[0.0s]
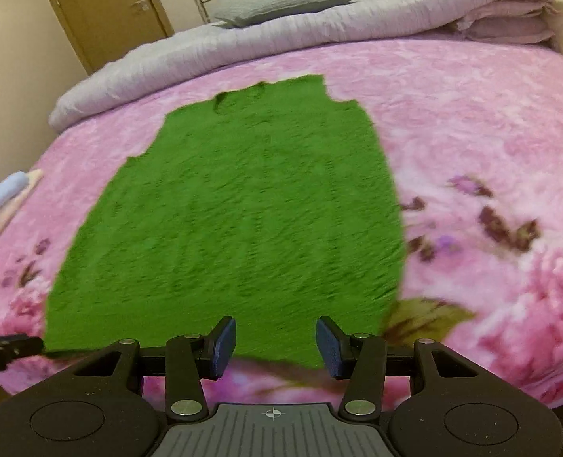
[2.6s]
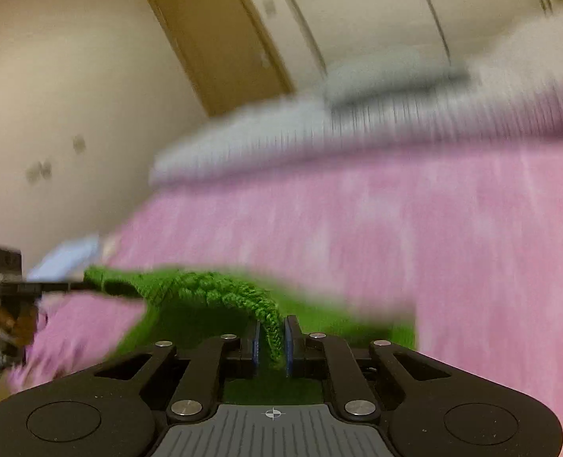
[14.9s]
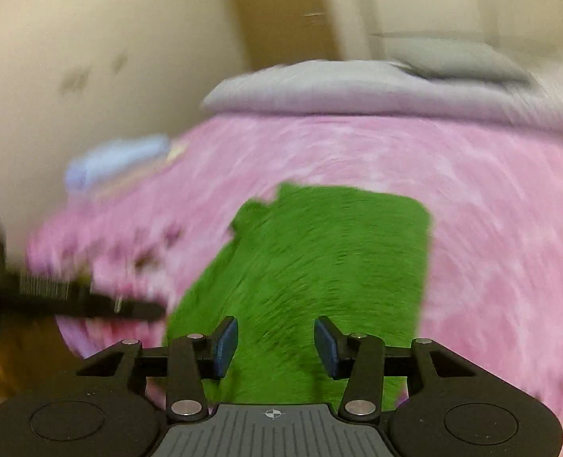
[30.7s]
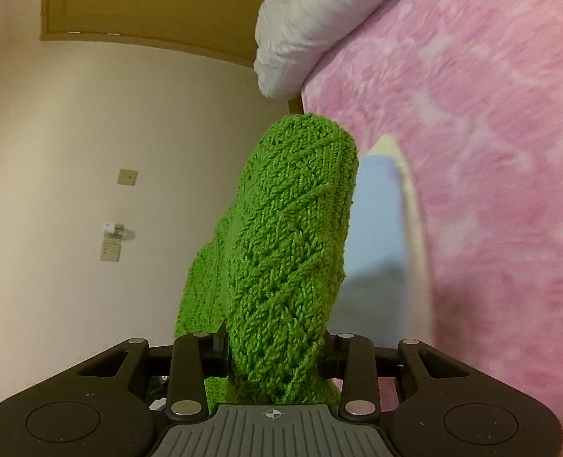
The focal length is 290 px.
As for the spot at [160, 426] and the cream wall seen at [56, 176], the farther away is the cream wall seen at [56, 176].
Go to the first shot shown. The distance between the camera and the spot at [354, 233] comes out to 0.24 m.
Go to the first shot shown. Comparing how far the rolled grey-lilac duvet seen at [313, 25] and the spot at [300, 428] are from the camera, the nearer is the spot at [300, 428].
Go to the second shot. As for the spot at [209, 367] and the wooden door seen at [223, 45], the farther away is the wooden door seen at [223, 45].
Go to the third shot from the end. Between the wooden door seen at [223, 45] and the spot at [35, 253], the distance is 1.88 m.
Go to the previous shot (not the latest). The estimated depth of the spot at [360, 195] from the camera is 0.32 m.
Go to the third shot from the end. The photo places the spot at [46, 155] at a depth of 1.30 m.
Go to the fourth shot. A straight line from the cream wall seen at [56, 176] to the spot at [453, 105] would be 1.44 m long.
